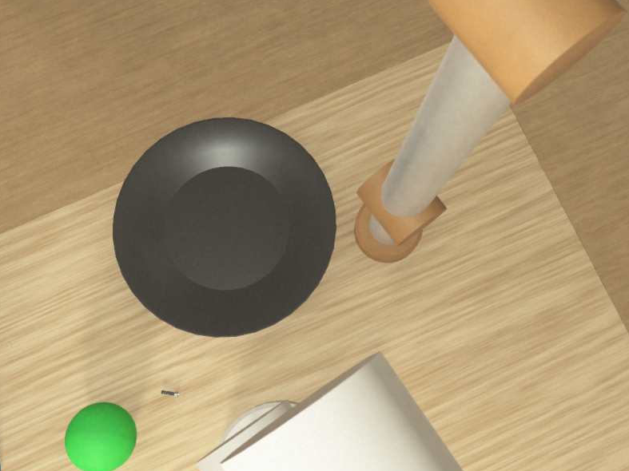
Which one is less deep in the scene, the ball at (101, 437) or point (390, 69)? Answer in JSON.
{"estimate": "ball at (101, 437)"}
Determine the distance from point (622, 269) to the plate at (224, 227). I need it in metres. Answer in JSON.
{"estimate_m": 1.207}
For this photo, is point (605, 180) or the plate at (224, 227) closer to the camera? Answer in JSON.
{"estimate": "plate at (224, 227)"}
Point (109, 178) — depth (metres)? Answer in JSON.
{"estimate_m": 1.651}
